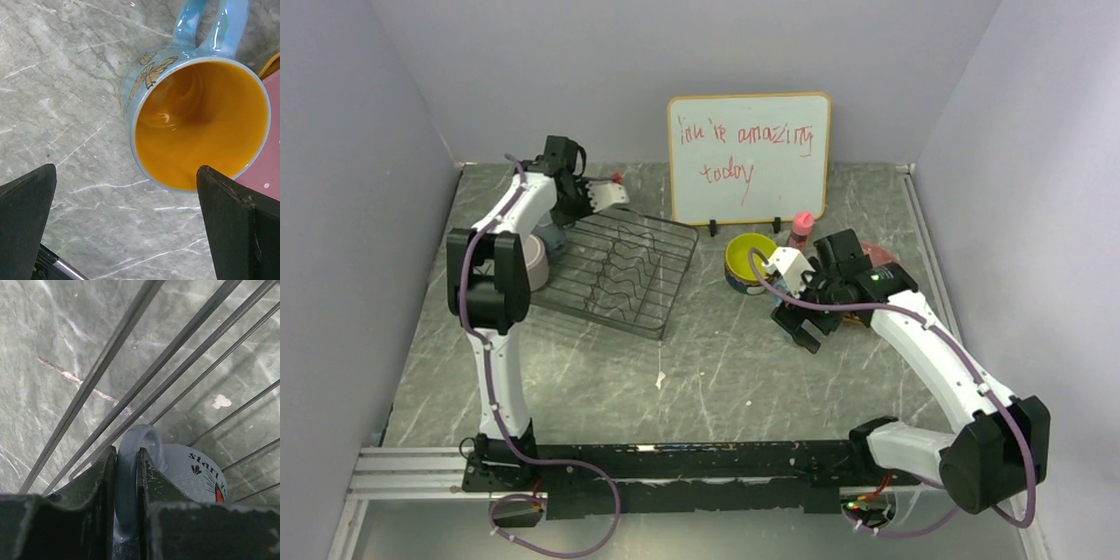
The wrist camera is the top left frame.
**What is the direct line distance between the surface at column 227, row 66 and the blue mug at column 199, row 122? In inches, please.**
3.7 in.

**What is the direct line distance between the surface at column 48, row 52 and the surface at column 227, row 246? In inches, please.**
8.3 in.

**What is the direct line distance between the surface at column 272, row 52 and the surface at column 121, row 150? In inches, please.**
7.2 in.

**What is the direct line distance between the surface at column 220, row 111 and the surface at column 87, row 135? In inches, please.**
5.3 in.

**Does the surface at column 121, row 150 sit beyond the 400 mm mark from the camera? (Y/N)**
N.

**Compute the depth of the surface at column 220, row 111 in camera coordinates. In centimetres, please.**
20.3 cm.

